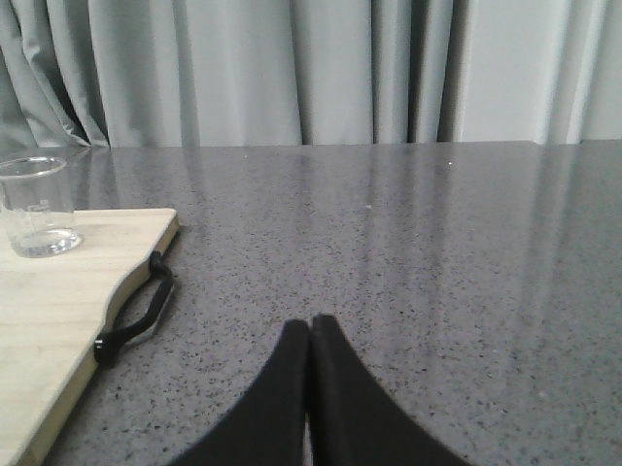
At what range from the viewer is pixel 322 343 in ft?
0.324

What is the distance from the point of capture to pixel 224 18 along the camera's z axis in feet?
2.166

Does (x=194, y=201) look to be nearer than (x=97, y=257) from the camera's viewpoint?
No

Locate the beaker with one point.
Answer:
(37, 206)

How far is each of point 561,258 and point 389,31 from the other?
438mm

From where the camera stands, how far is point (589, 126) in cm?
72.1

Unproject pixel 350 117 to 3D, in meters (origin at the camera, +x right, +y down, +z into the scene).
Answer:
(0.054, -0.159, 0.722)

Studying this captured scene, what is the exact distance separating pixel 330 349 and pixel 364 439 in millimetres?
29

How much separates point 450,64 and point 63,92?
568 mm

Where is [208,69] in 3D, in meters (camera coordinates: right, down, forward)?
(-0.158, -0.228, 0.712)

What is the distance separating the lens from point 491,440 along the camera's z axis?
20.7 centimetres

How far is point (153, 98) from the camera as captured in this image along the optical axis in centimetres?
72.5

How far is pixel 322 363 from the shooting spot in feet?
0.300

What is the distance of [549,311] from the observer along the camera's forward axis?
299 mm

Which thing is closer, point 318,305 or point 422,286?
point 318,305

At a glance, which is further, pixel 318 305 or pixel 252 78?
pixel 252 78

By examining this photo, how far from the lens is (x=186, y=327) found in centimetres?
28.5

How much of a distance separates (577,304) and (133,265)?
0.291 meters
